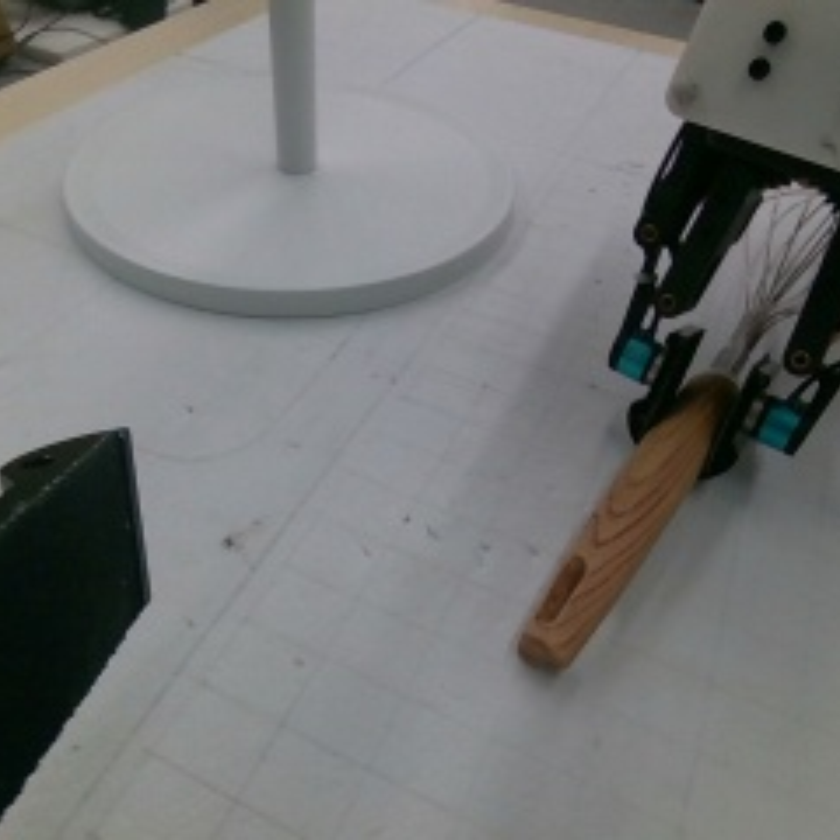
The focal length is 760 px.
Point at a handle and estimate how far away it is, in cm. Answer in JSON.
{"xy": [649, 488], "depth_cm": 22.3}
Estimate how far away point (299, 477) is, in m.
0.241
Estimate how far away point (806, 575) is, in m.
0.229
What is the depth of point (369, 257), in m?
0.312
